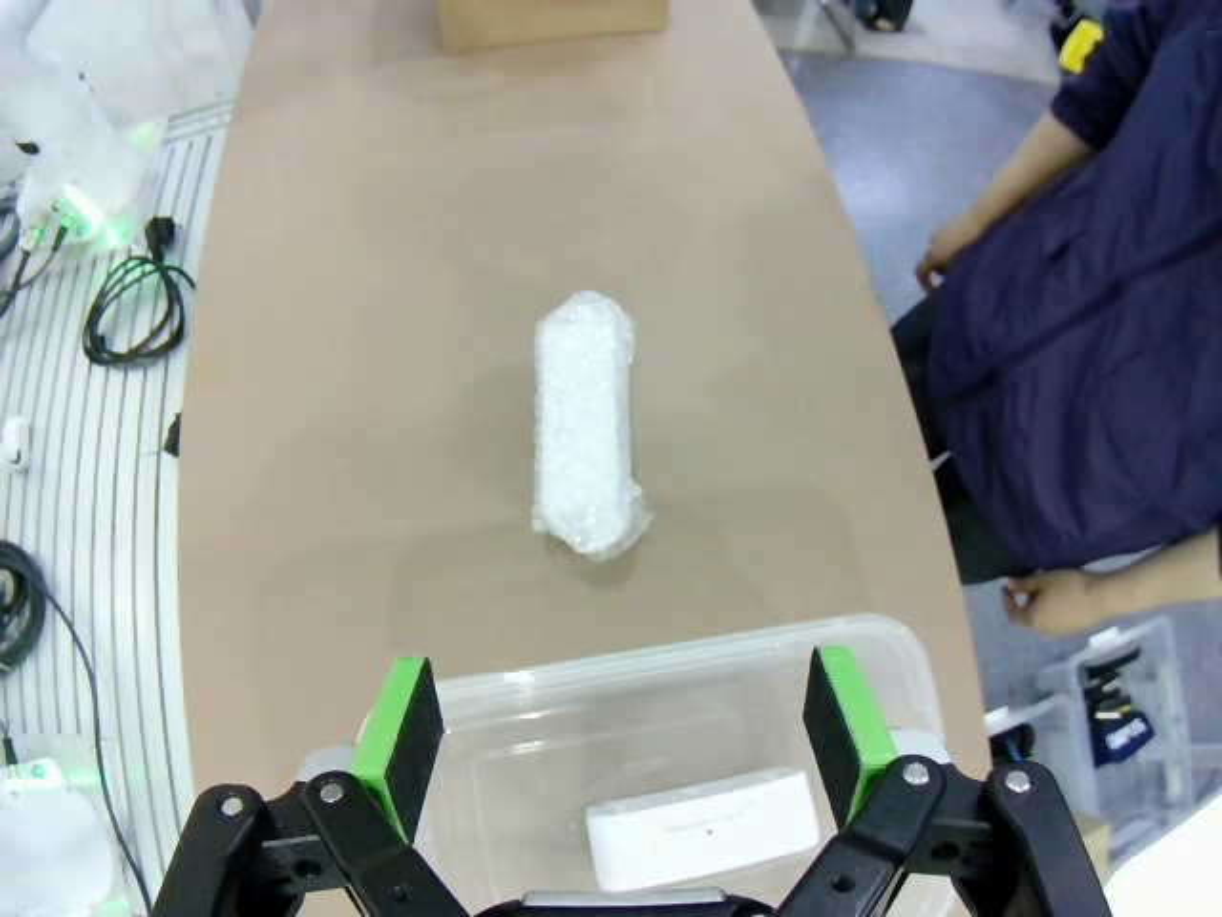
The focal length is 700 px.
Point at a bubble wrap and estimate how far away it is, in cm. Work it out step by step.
Location: (587, 495)
Edge pixels: (537, 426), (629, 426)
Size in pixels = 629 − 537 = 92 px
True size ≈ 5.7 cm
Depth = focal length × true size / size in pixels = 700 × 5.7 / 92 = 43.4 cm
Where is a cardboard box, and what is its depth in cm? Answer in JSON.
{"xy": [499, 29], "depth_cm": 61.6}
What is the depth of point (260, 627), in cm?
45.7
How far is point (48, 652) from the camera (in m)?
0.557
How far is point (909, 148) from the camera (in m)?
1.816
